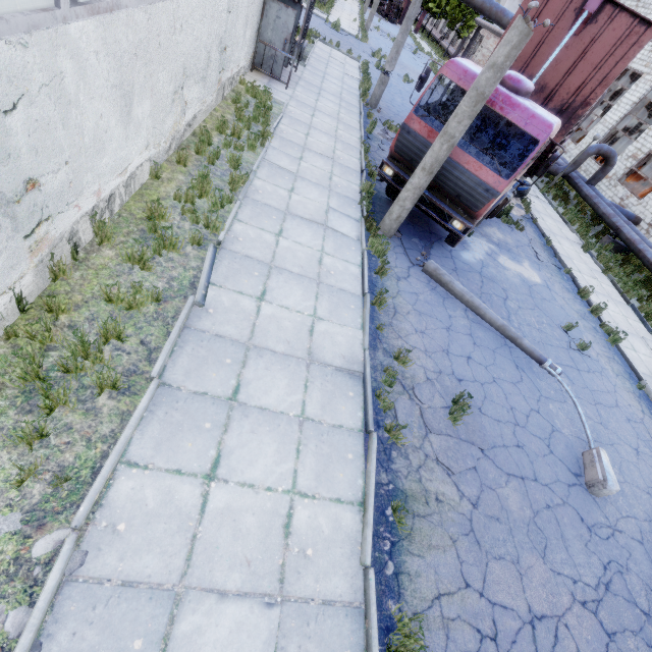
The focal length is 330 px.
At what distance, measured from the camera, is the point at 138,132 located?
18.3 ft

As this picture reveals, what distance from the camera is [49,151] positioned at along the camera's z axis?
3.71 m

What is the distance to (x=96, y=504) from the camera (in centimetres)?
328

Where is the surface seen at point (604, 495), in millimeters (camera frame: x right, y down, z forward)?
(5038, 3067, 5895)

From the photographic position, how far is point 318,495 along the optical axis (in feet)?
13.6

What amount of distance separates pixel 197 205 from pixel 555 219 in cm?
1807

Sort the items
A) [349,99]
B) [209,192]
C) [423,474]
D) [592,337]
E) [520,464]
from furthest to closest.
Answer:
[349,99]
[592,337]
[209,192]
[520,464]
[423,474]

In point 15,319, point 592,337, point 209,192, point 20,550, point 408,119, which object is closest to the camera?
point 20,550

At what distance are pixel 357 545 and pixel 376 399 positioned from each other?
2.10 m

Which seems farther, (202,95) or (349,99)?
(349,99)

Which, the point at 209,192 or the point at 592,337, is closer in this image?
the point at 209,192

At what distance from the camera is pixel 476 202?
25.2ft

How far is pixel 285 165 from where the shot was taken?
9.10 m

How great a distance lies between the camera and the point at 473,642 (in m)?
3.82

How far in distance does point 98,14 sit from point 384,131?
13120mm

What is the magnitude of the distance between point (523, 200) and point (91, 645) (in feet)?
64.6

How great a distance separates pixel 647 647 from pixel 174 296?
856 cm

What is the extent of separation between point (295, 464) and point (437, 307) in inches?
204

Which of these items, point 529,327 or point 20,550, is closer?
point 20,550

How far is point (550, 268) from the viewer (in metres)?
12.3

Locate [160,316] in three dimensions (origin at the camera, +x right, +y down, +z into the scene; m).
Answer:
(-2.45, -0.14, 4.82)

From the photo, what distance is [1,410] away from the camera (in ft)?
11.3

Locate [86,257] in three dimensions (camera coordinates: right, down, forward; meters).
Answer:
(-3.64, -1.04, 4.95)
